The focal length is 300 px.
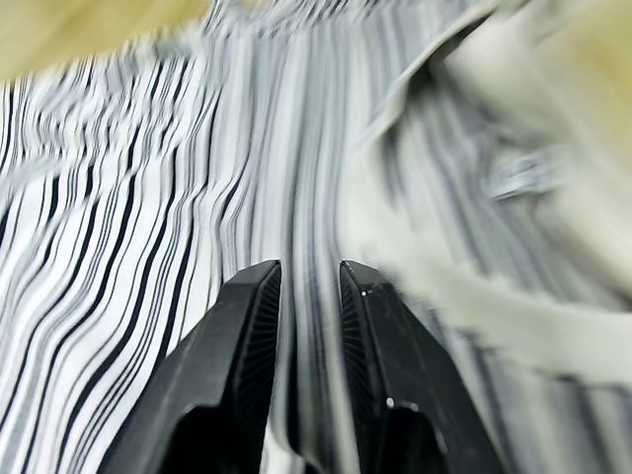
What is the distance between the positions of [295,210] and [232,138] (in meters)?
0.066

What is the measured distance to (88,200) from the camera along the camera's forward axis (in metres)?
0.159

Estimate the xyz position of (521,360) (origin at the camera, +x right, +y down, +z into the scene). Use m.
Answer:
(0.058, 0.031, 0.086)

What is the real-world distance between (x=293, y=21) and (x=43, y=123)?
0.631 feet

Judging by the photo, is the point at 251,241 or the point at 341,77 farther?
the point at 341,77

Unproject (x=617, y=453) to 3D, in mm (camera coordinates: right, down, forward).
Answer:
(76, 51, 73)

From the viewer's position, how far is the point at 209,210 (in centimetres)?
13.1

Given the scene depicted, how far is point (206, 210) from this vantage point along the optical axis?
13.2cm

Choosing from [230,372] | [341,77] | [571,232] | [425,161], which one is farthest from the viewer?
[341,77]

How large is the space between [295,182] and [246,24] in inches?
6.63

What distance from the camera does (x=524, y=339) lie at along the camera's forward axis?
8.8 centimetres

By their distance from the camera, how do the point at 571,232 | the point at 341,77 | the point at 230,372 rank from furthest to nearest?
the point at 341,77 → the point at 571,232 → the point at 230,372

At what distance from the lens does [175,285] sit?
0.405ft

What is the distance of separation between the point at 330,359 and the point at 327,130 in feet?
0.358

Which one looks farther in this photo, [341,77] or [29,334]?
[341,77]

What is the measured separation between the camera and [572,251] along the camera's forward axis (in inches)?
3.63

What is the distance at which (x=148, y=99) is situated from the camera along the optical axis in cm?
19.9

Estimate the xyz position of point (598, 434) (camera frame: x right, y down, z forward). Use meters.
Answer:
(0.073, 0.047, 0.077)

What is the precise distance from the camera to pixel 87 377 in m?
0.111

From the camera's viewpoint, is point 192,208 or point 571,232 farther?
point 192,208

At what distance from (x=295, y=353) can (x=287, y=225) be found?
0.054 meters

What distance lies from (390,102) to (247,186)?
0.262ft

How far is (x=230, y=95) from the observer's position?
185 millimetres
